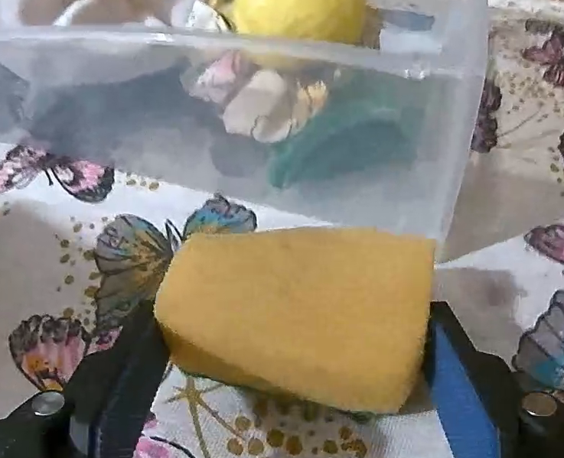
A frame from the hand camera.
Give the depth of the yellow ball seen at (x=300, y=6) relative to the camera. about 14.5 centimetres
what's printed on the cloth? The cloth has colorful butterflies and gold-brown dots printed on a pale background.
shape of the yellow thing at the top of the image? Round, like a ball
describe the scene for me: A gripper is holding an orange-yellow sponge over a patterned cloth. Behind it is a translucent plastic container with a round yellow object and some other items inside.
Quick sanity check: pixel (x=388, y=162) more than 30 centimetres out from the camera? (Y/N) N
Which one is closer up, pixel (x=556, y=235) or pixel (x=327, y=394)? pixel (x=327, y=394)
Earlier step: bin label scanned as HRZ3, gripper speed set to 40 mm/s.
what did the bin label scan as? The bin label scanned as HRZ3.
